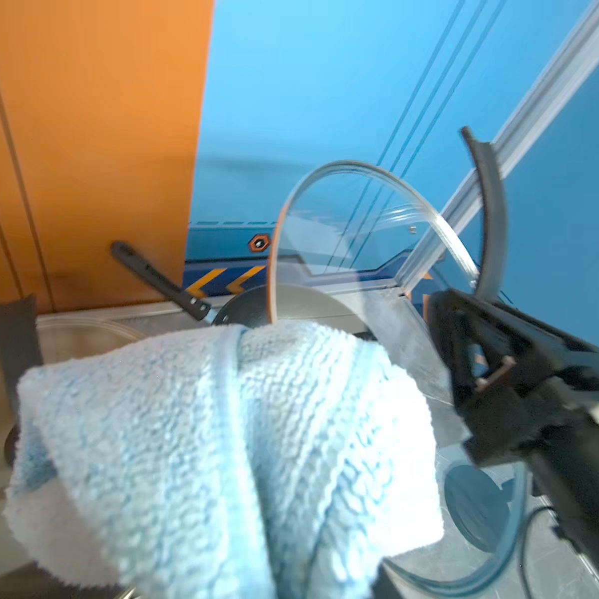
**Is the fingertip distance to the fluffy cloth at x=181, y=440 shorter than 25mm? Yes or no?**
No

